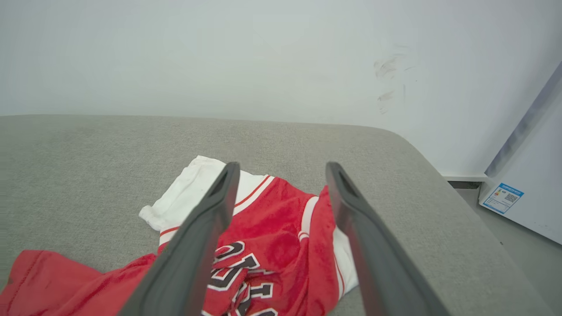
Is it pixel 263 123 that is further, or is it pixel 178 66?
pixel 178 66

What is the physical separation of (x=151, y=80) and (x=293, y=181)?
56.6 centimetres

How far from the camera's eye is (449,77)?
2.048 feet

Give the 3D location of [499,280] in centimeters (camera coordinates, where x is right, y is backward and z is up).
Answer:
(24.3, -22.1, -13.9)

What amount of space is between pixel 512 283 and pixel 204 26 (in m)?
0.741

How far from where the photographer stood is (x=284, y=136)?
43.6 centimetres

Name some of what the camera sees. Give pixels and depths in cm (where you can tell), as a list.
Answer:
- white panel [538,175]
- blue-and-white sticker [502,198]: 68.5 cm

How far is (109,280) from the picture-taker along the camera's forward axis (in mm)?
179

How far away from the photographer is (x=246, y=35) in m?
0.567

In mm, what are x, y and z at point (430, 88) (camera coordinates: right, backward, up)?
(459, -643, 203)

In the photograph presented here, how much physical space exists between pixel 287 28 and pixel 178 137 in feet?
1.302

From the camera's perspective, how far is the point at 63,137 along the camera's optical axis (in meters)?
0.392

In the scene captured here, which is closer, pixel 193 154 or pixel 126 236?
pixel 126 236

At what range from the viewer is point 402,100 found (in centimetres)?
66.1

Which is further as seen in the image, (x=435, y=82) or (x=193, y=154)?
(x=435, y=82)

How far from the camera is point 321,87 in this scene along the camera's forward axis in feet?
2.098

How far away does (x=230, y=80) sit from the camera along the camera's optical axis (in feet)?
2.052

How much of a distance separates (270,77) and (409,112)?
17.96 inches
